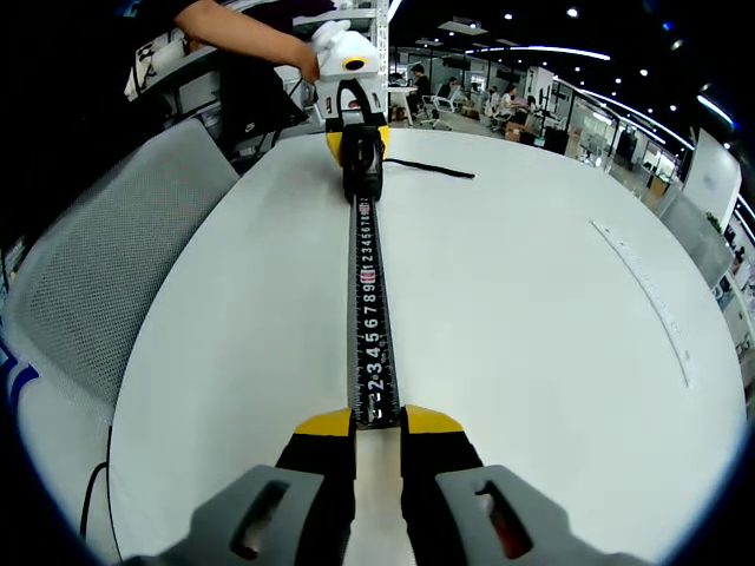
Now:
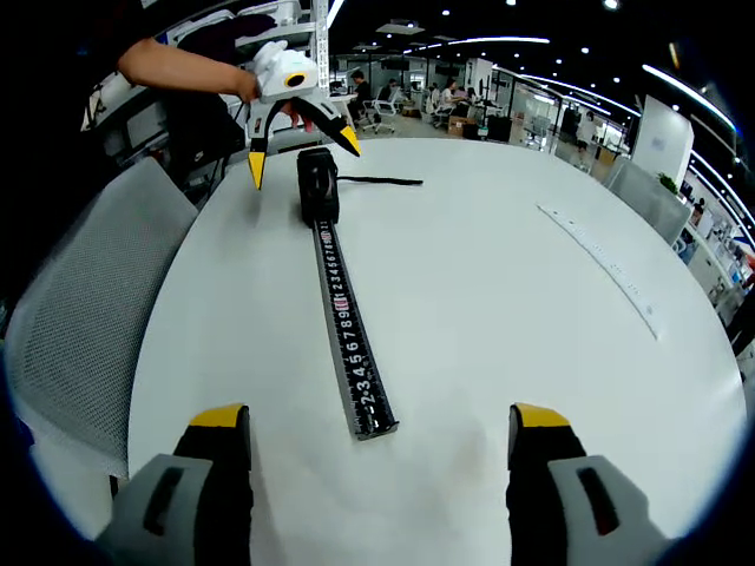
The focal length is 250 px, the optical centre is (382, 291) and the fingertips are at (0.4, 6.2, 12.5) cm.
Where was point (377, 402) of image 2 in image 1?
[386, 390]
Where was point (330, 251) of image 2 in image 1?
[366, 223]
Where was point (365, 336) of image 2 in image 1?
[387, 314]
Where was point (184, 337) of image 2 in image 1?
[201, 295]
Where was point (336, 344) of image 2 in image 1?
[353, 319]
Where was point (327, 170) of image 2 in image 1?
[372, 144]
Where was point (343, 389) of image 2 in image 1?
[351, 369]
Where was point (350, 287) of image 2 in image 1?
[381, 260]
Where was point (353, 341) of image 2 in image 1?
[373, 317]
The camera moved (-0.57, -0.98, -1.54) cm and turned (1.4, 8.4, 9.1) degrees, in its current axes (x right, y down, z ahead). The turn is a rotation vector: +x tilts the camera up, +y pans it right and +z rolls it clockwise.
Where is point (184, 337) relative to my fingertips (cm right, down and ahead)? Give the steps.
Match in image 1: (201, 295)
Lens distortion: too large to triangulate
Depth ≈ 17.6 cm
Right of the camera ≈ -18.4 cm
Down from the camera ≈ 4.3 cm
From the fingertips = (right, down, depth) - fingertips = (-18.4, 4.3, 17.6) - (0.4, 6.2, 12.5) = (-18.8, -1.9, 5.1) cm
Is that point where the fingertips would close? no
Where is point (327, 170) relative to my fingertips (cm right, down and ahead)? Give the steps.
Match in image 1: (372, 144)
Lens distortion: too large to triangulate
Depth ≈ 25.0 cm
Right of the camera ≈ -6.1 cm
Down from the camera ≈ -13.5 cm
From the fingertips = (right, down, depth) - fingertips = (-6.1, -13.5, 25.0) - (0.4, 6.2, 12.5) = (-6.5, -19.7, 12.5) cm
Is that point where the fingertips would close? no
